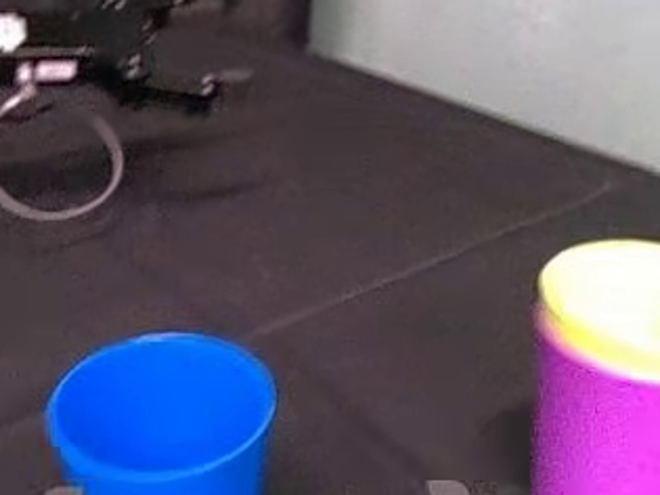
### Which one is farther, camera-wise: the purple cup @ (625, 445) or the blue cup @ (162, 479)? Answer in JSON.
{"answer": "purple cup"}

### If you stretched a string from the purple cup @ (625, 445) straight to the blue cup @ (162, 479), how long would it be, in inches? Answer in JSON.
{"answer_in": 5.6}

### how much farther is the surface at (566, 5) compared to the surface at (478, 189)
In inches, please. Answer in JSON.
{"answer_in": 14.4}

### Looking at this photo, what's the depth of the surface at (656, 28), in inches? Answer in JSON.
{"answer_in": 33.7}

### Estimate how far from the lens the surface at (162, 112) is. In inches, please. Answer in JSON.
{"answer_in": 26.7}

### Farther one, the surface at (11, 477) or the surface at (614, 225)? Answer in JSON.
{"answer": "surface at (614, 225)"}

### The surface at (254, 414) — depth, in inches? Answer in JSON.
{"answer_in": 9.8}

